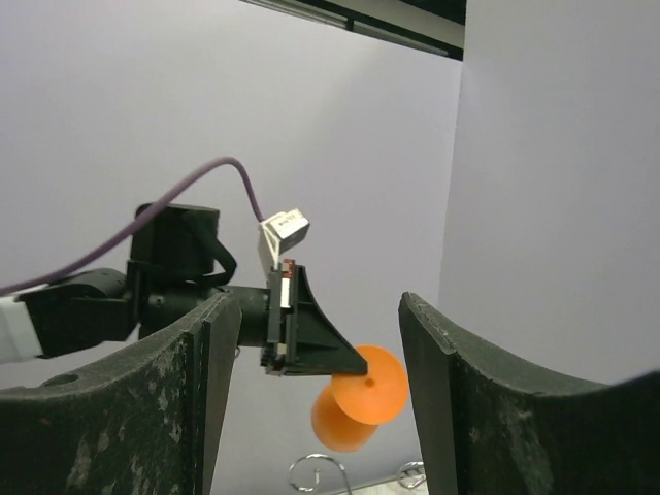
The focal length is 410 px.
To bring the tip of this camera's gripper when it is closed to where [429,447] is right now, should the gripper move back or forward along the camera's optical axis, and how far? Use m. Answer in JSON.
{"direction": "back", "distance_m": 0.046}

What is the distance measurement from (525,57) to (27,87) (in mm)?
802

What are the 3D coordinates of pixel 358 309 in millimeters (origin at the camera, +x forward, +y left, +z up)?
(843, -52, -123)

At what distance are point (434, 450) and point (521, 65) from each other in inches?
31.67

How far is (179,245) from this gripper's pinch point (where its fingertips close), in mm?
234

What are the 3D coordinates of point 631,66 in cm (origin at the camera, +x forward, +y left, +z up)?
(55.7, -41.6, 25.7)

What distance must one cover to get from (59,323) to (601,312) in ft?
2.242

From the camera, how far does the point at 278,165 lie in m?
0.728

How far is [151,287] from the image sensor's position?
349mm

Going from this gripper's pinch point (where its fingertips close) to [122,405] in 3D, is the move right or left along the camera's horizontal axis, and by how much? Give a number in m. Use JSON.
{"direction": "left", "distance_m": 0.030}

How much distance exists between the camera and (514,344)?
0.745 meters

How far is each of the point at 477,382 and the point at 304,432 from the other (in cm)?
84.1

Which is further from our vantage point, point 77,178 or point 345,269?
point 345,269

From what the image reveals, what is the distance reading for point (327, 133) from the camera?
761mm

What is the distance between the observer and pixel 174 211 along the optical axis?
0.341 m

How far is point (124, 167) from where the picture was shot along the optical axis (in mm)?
626

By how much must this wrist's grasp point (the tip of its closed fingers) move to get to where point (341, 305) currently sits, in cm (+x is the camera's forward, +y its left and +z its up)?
(67.5, -2.3, -9.3)

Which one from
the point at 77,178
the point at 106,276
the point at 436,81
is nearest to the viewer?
the point at 106,276

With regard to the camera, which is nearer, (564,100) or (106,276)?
(106,276)

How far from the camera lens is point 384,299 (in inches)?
34.19

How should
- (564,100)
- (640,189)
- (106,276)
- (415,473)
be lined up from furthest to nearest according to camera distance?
(415,473) > (564,100) > (640,189) > (106,276)

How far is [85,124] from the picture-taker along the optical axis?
598 mm

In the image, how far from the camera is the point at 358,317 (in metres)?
0.845

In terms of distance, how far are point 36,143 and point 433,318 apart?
0.673 metres

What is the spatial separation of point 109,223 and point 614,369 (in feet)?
2.598

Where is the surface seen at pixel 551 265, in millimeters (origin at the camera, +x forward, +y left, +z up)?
(675, -367, -25)
